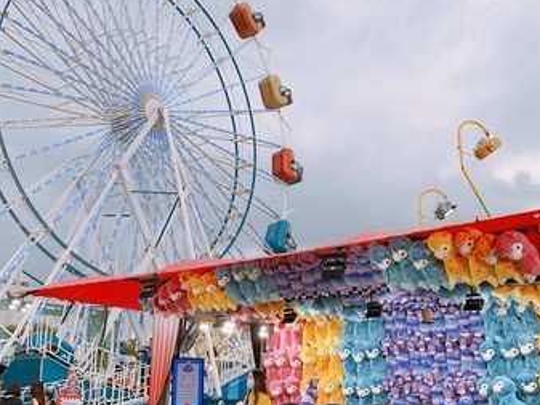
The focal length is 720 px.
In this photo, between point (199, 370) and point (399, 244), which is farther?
point (199, 370)

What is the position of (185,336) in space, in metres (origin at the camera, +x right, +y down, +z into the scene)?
(-1.14, 1.79, 9.60)

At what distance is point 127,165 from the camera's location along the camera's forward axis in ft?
58.1

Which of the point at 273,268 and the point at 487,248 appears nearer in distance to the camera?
the point at 487,248

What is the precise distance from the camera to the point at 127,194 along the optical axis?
17.7m

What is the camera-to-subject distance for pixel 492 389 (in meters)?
8.50

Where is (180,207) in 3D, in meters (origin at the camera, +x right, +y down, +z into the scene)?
(-2.32, 0.12, 18.46)

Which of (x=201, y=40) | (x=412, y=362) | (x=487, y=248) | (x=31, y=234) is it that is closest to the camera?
(x=487, y=248)

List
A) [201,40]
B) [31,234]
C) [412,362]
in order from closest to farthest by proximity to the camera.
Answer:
1. [412,362]
2. [31,234]
3. [201,40]

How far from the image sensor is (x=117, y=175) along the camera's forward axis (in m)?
17.4

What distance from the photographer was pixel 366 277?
7520 mm

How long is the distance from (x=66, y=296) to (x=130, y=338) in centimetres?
1863

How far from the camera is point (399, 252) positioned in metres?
6.77

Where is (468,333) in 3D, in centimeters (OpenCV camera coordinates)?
(259, 171, 955)

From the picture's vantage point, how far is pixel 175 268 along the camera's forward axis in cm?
900

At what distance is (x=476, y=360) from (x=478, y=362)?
30mm

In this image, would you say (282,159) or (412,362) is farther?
(282,159)

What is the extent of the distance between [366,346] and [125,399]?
9838 mm

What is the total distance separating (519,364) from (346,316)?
6.85 ft

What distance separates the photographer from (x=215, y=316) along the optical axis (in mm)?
9510

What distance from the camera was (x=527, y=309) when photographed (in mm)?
8892

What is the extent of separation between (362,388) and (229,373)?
539 inches

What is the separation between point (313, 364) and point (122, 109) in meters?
9.28
